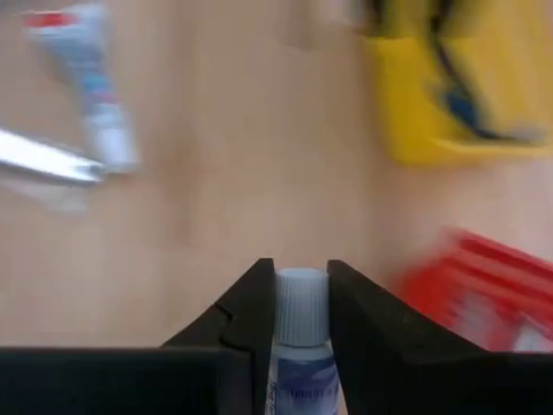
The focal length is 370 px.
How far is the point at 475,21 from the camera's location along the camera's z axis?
0.972 ft

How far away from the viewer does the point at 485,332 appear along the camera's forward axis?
22.9 centimetres

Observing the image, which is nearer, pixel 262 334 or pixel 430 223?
pixel 262 334

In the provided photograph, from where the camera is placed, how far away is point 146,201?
0.20 meters

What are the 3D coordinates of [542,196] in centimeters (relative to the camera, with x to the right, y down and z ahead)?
(20.3, -0.8, 28.7)

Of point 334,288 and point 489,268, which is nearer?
point 334,288

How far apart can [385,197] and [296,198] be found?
0.06 metres

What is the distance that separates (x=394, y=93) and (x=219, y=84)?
113mm

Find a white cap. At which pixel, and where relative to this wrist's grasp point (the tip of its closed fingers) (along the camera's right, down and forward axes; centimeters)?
[298, 307], offset (-0.3, 0.6, -1.5)

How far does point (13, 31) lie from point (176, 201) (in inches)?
5.15

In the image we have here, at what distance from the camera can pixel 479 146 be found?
0.20m

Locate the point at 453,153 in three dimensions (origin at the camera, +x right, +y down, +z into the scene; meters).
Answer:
(0.100, -0.030, 0.212)

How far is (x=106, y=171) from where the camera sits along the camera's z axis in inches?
7.71

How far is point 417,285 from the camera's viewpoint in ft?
0.68

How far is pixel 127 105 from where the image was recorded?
0.694 ft

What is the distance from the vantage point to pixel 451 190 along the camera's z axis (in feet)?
0.86

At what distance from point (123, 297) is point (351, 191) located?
14.6 centimetres

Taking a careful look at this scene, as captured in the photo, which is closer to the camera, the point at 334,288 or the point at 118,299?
the point at 334,288
